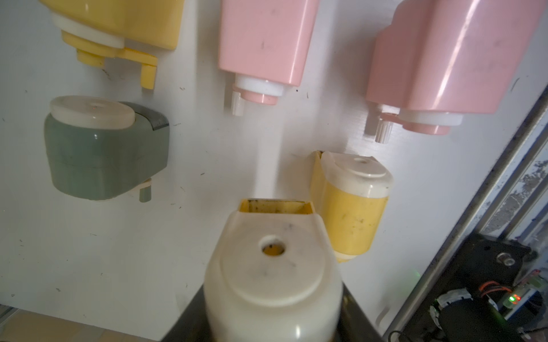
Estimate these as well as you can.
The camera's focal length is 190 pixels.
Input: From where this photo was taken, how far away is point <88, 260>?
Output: 29.8 cm
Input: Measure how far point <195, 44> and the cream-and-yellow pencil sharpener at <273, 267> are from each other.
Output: 19.2 cm
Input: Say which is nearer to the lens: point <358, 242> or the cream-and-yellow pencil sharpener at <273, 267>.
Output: The cream-and-yellow pencil sharpener at <273, 267>
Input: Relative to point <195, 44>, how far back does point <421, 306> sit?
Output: 8.3 cm
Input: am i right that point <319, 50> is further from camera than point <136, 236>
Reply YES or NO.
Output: NO
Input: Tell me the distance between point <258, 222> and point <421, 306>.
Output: 31.2 cm
